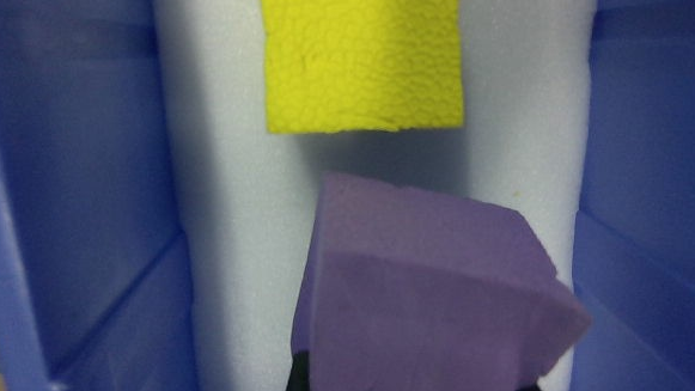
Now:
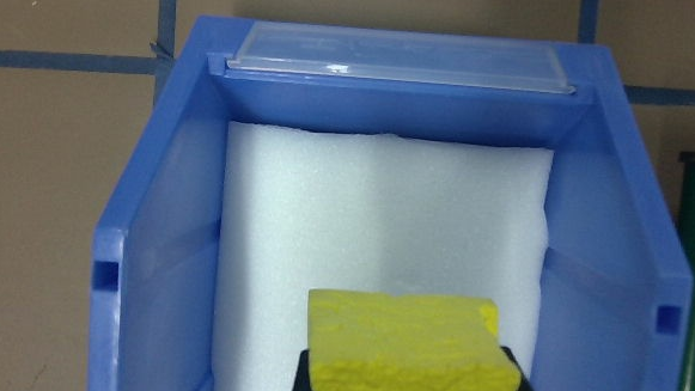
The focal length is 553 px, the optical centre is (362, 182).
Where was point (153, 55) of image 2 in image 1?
out of view
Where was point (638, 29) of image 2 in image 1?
out of view
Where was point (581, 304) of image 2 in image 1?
[667, 55]
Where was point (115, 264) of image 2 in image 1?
out of view
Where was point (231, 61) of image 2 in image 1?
out of view
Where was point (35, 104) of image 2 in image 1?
out of view
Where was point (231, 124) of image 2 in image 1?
out of view
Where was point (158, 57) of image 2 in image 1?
out of view
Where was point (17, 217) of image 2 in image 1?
out of view
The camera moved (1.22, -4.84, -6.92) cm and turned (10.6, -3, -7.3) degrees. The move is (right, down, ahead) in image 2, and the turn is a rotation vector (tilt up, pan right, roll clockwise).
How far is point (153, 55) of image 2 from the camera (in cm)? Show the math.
Same point in image 1: out of view, so can't triangulate
Depth by eye ≈ 32.1 cm
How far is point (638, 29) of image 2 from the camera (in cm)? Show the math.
Same point in image 1: out of view, so can't triangulate
Depth by eye ≈ 31.4 cm
